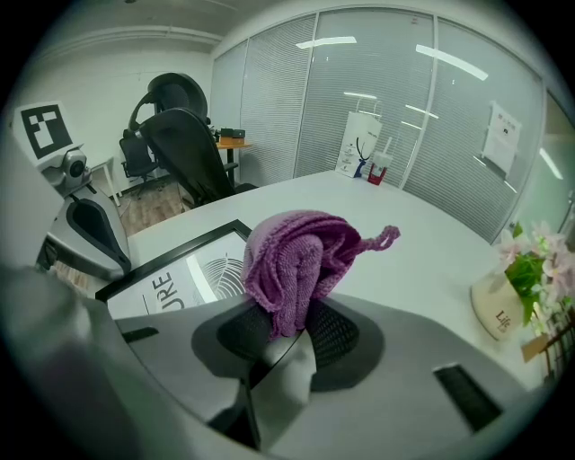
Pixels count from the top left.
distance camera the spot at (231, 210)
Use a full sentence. The spot at (231, 210) is at a depth of 229 millimetres.
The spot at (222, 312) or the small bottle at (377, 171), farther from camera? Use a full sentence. Depth comparison of the spot at (222, 312) and the small bottle at (377, 171): the farther is the small bottle at (377, 171).
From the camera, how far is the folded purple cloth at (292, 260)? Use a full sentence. The depth of the folded purple cloth at (292, 260) is 69 millimetres.
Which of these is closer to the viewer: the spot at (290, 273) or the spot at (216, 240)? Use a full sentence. Comparing the spot at (290, 273) and the spot at (216, 240), the smaller distance from the camera belongs to the spot at (290, 273).
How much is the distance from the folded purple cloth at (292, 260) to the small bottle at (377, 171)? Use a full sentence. The real-world distance between the folded purple cloth at (292, 260) and the small bottle at (377, 171) is approximately 644 millimetres.
